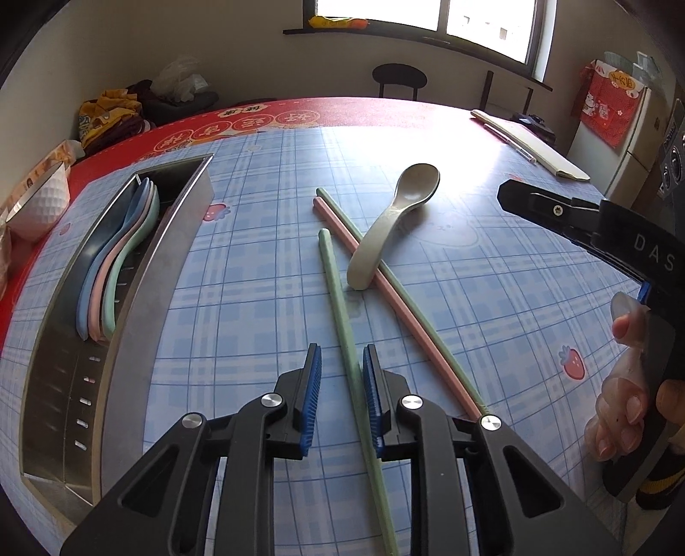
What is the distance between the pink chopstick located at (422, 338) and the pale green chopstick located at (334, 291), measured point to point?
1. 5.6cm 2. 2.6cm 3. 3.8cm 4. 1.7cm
1.
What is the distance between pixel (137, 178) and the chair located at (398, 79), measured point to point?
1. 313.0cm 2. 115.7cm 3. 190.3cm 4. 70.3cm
2.
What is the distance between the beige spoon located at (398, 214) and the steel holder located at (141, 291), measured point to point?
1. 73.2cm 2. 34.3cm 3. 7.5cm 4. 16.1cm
4.
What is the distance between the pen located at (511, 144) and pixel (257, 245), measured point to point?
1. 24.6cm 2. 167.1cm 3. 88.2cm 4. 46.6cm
4.
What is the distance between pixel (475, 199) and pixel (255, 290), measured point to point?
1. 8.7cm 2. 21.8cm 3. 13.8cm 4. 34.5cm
2.
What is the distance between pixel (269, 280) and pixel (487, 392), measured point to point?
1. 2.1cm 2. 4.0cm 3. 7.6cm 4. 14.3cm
4.
